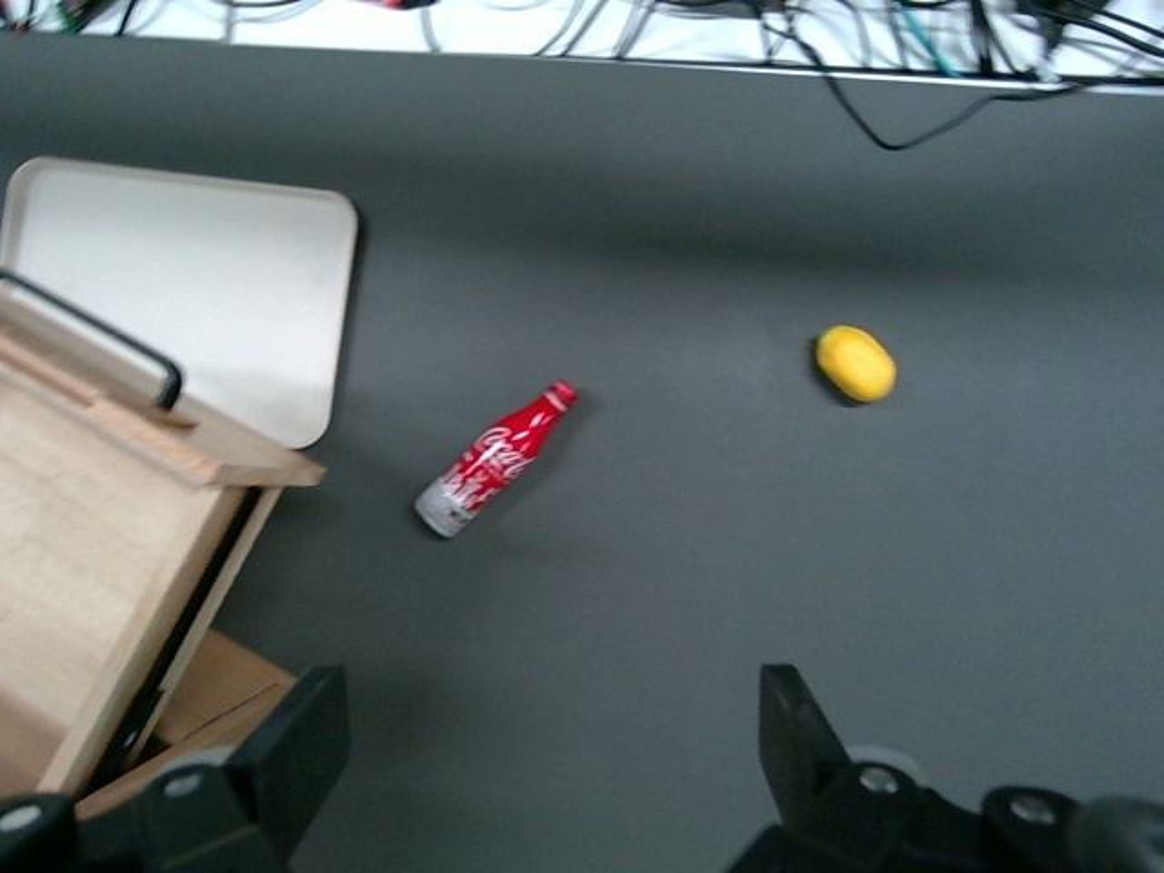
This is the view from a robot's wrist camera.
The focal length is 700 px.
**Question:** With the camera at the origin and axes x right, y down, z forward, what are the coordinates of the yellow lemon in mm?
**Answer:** (260, -71, 675)

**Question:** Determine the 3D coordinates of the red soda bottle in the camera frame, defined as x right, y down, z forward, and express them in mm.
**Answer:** (-81, 9, 677)

